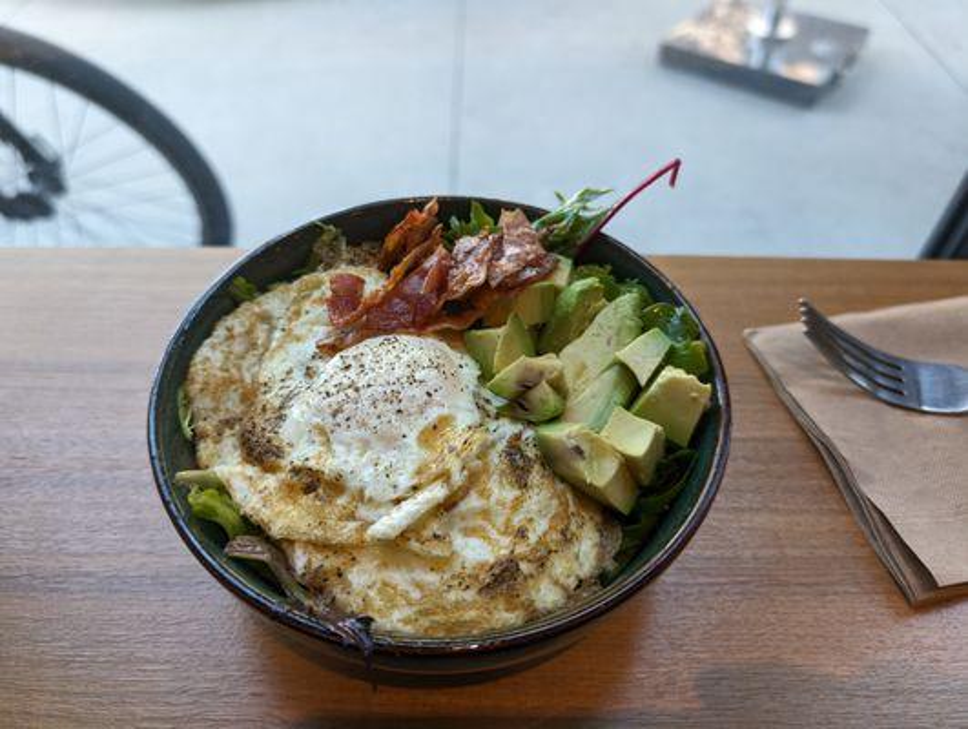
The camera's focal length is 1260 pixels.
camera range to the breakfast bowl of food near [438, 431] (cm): 41.6
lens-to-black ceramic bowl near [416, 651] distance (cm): 35.4
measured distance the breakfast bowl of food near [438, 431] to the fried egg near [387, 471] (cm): 2.3
